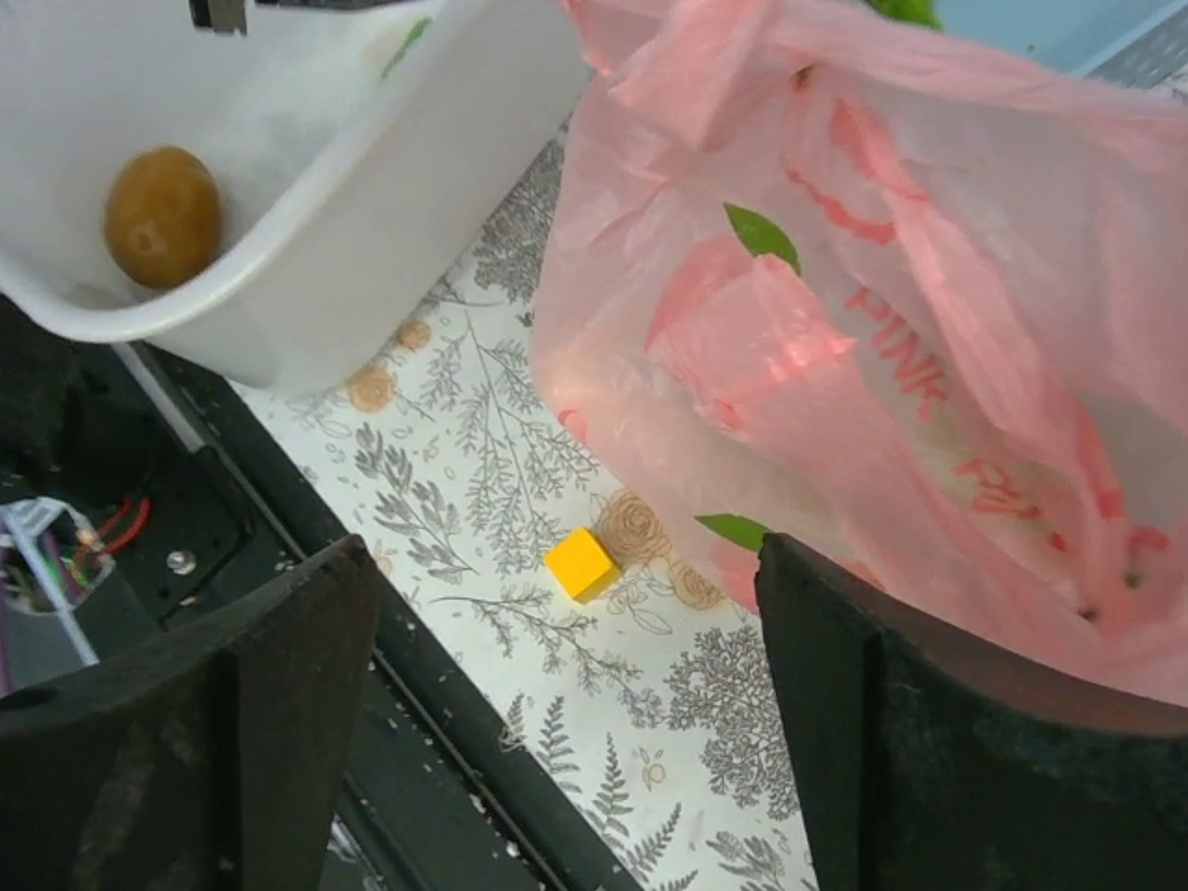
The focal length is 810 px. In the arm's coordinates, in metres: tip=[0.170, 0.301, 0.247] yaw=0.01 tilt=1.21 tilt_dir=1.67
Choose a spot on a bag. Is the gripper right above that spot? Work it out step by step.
Bag: at (927, 318)
Where the gripper would land: (698, 655)
Error right in the picture ≈ 0.087 m
Error up in the picture ≈ 0.081 m
Picture right, in the arm's axes = (cos(yaw), sin(yaw)) = (cos(0.01), sin(0.01)) = (1.000, 0.010)
Picture up, in the arm's axes = (-sin(yaw), cos(yaw)) = (-0.010, 1.000)
Move = error right * picture right + error up * picture up = 0.087 * (1.000, 0.010) + 0.081 * (-0.010, 1.000) = (0.086, 0.082) m
Goal = tip + move = (0.170, 0.301) + (0.086, 0.082) = (0.256, 0.383) m
Length of the move = sqrt(0.086^2 + 0.082^2) = 0.119 m
Lined up (within 0.02 m)? 0.119 >= 0.02, so no
